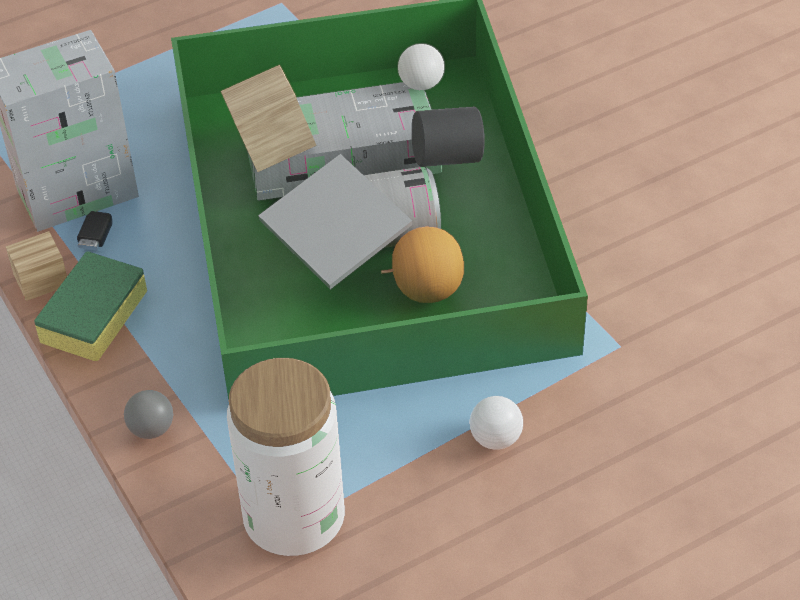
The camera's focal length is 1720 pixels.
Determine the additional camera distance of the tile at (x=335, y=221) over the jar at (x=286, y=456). 0.24 m
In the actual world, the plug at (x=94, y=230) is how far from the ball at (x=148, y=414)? 0.24 m
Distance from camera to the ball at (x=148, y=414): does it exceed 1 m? yes
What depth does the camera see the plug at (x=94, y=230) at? 1.55 m
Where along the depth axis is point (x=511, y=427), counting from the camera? 1.36 m
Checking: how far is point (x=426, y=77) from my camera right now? 1.59 m
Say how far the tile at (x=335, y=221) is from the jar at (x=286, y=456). 0.30 m
